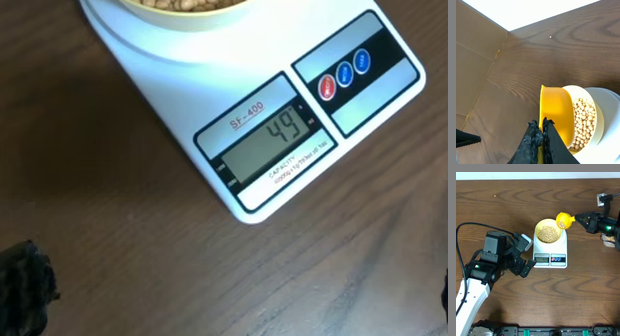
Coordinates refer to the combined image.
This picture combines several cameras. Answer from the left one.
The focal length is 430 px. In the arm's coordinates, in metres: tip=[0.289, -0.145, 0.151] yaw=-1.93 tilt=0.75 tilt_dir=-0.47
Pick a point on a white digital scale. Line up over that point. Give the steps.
White digital scale: at (158, 57)
Where the gripper would land: (224, 257)
Gap right in the image ≈ -0.041 m
Gap up in the image ≈ 0.106 m
Image right, in the arm's axes = (cos(yaw), sin(yaw)) = (cos(-1.93), sin(-1.93)) = (-0.352, -0.936)
Image up, in the arm's axes = (-sin(yaw), cos(yaw)) = (0.936, -0.352)
Move = gap right × image right + gap up × image up = -0.041 × (-0.352, -0.936) + 0.106 × (0.936, -0.352) = (0.114, 0.001) m
Target = tip + move = (0.289, -0.145) + (0.114, 0.001) = (0.403, -0.144) m
Distance to move = √(0.114² + 0.001²) = 0.114 m
Lined up already (within 0.02 m)? 0.114 ≥ 0.02, so no
